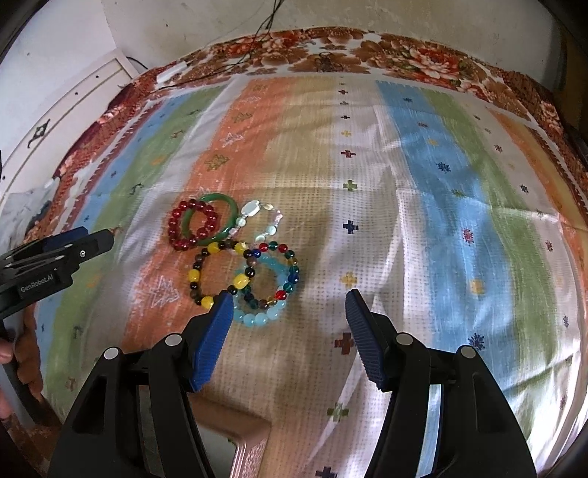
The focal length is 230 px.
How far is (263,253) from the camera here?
226mm

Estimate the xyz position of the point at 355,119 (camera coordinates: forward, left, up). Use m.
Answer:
(0.336, -0.103, 0.199)

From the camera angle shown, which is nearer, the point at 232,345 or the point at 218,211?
the point at 232,345

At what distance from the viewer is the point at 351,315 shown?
10.7 centimetres

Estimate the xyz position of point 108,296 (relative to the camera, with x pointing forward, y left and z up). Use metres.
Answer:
(0.211, 0.234, -0.072)

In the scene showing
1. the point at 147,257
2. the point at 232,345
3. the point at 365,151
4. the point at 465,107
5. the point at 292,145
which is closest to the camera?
the point at 232,345

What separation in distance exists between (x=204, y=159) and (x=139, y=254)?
0.581 feet

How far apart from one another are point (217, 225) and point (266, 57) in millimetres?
648

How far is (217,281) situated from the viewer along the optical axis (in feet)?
0.717

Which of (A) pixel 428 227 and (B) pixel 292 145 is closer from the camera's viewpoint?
(A) pixel 428 227

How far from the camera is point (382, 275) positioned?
0.646 ft

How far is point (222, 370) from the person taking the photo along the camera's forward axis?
6.62 inches

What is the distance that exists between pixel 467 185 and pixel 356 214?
176 millimetres

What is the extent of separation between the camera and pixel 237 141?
0.341 metres

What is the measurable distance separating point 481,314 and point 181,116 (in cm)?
64.3

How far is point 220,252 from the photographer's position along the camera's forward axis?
0.774ft

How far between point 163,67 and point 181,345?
115.2cm

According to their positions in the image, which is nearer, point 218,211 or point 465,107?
point 218,211

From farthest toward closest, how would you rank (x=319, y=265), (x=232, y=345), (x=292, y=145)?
(x=292, y=145) → (x=319, y=265) → (x=232, y=345)

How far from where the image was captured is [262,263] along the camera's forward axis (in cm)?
22.0

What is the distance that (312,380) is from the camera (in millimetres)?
157

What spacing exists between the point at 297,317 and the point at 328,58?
0.701 meters

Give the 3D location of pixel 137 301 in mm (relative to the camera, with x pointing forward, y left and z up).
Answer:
(207, 176, -71)
